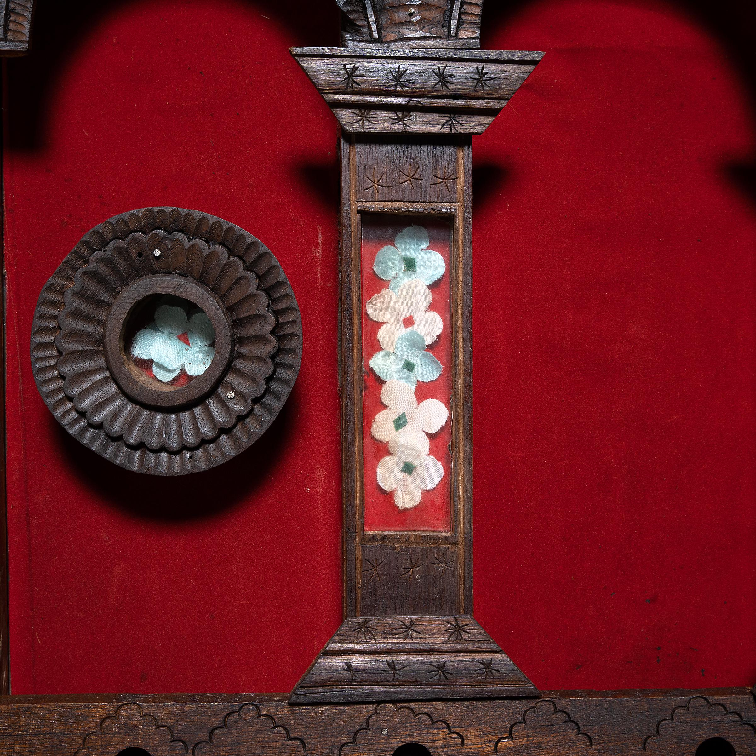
- Check whether the width of the circular carved medallion is under 7 cm. Return a boolean.
- false
